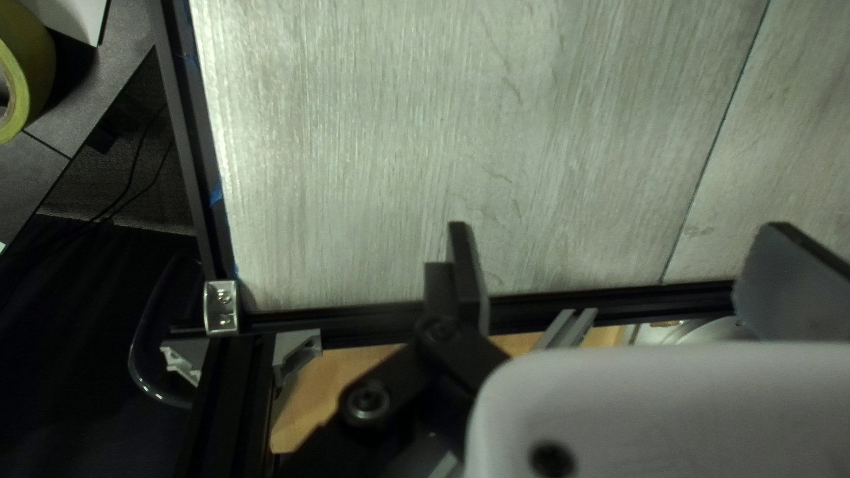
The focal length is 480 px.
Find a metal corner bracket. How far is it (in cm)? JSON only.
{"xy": [221, 307], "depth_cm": 30.4}
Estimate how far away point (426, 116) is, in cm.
26.8
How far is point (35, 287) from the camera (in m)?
0.91
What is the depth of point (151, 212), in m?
1.19
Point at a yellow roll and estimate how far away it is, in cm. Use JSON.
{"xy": [32, 66], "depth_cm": 31.3}
